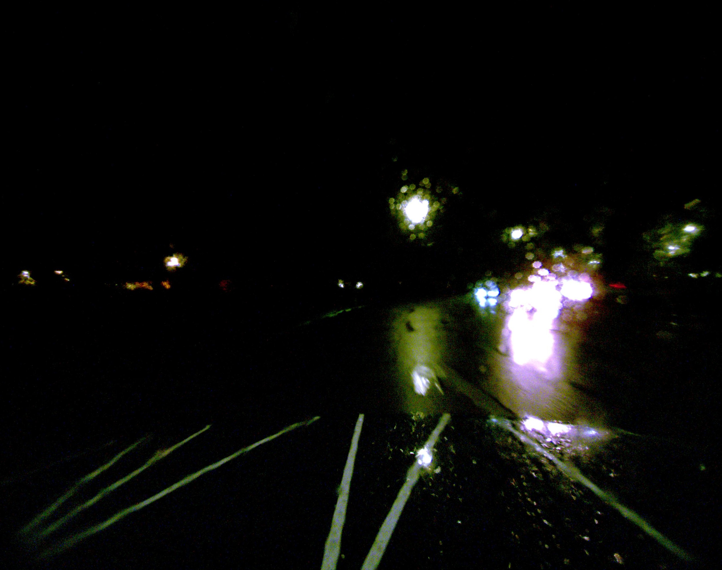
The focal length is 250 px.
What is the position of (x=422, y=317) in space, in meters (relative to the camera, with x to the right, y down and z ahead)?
(3.12, 1.54, 13.07)

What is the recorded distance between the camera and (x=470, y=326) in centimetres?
987

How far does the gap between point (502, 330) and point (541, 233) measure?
648 inches

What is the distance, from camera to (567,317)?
1175 cm

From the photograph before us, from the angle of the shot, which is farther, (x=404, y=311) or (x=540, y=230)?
(x=540, y=230)

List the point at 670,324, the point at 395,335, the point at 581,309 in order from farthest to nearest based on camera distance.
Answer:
the point at 581,309 → the point at 670,324 → the point at 395,335

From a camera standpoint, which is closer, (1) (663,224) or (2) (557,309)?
(2) (557,309)

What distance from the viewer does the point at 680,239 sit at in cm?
1632

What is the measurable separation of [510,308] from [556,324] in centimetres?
728

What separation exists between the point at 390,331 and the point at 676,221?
2141cm

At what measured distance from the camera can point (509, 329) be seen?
29.8 ft

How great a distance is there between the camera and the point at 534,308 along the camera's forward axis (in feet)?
52.9

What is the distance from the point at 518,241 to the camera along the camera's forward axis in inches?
1851

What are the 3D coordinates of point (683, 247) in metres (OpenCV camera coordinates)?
(20.58, -2.55, 16.24)

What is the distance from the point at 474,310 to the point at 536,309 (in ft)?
12.6

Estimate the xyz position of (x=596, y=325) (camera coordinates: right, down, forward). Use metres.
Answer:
(8.70, 1.40, 9.42)

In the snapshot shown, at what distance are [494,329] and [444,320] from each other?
9.16ft

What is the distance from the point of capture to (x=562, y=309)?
1521cm

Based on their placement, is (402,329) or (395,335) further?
(402,329)

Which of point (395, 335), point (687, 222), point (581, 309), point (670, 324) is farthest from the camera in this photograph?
point (687, 222)

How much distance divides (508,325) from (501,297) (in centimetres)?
2175

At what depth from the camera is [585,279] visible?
78384 mm

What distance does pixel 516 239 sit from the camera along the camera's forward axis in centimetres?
4722
